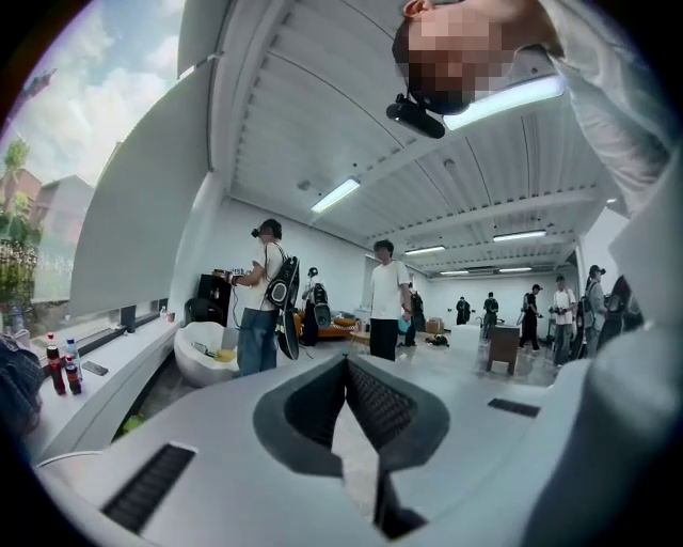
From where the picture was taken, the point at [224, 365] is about 1145 mm away.
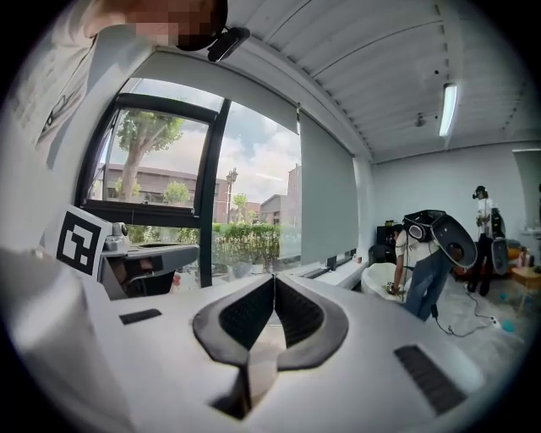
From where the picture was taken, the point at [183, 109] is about 708 mm away.
